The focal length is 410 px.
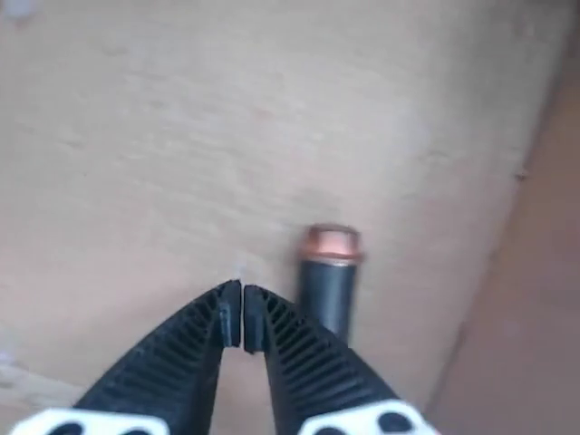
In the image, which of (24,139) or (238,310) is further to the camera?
(24,139)

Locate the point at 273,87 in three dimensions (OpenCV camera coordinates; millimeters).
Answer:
(-8, -42, 133)

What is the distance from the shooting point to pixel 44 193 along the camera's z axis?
0.460 ft

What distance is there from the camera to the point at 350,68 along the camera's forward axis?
13.1cm

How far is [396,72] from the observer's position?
130mm

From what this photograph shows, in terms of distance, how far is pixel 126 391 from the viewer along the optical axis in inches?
3.28

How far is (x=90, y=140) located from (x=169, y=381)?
3.54 inches

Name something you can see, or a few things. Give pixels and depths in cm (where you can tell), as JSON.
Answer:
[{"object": "cardboard box", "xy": [182, 135], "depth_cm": 13.6}, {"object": "inner box wall", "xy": [526, 318]}]

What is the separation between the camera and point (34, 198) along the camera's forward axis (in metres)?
0.14

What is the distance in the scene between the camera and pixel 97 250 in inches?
5.52

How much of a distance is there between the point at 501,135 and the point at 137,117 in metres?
0.12

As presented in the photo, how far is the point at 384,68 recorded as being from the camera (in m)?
0.13

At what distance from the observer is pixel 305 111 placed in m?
0.13

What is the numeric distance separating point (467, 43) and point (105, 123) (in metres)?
0.12

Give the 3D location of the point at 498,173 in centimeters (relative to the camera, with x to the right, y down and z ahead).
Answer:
(6.6, -1.4, 13.4)

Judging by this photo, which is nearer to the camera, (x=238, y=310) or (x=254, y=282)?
(x=238, y=310)

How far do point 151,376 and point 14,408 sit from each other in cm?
10.3
